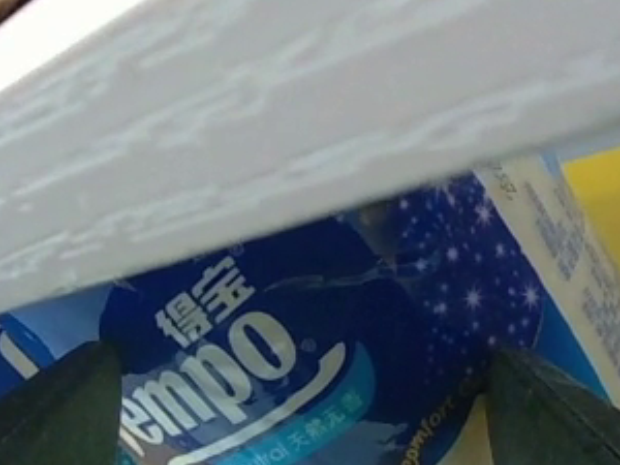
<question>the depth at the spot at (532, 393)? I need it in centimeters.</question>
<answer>Roughly 12.1 centimeters</answer>
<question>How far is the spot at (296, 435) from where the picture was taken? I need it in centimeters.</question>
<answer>Roughly 14.0 centimeters</answer>
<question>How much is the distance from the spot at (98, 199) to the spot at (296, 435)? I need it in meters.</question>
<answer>Roughly 0.101 meters</answer>
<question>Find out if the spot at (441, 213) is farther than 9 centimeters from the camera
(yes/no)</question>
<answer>Yes</answer>
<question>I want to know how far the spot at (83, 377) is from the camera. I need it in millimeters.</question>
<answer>Roughly 126 millimeters</answer>
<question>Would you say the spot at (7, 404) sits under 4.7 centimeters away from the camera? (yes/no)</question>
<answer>No</answer>
